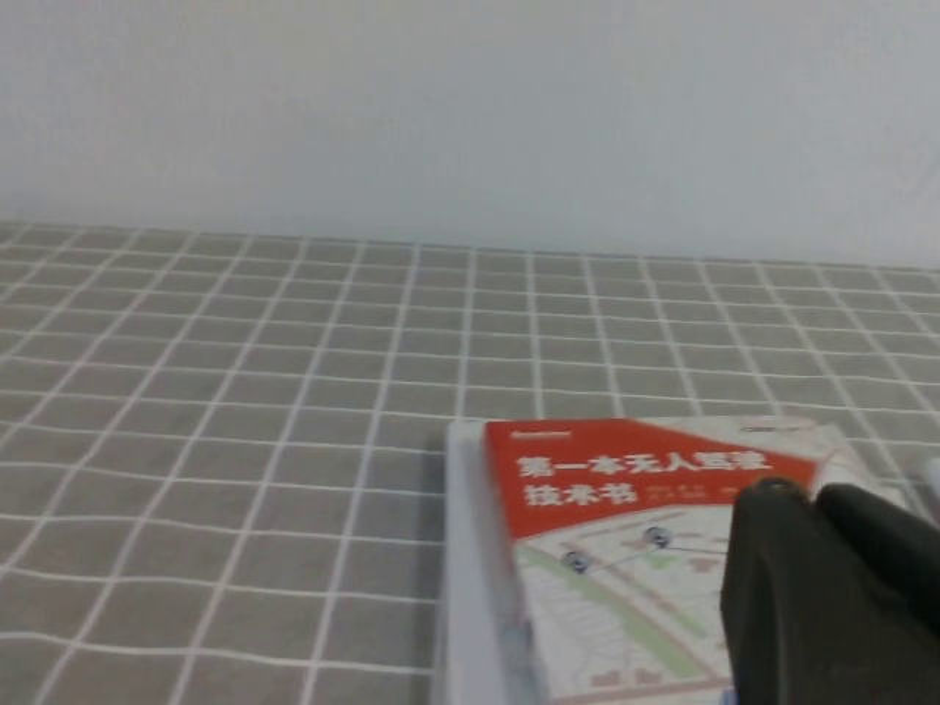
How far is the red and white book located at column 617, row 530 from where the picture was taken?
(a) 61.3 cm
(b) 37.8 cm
b
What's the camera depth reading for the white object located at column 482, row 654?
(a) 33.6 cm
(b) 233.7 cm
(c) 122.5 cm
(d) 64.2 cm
a
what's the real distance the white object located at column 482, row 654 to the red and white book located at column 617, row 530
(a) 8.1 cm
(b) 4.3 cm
a
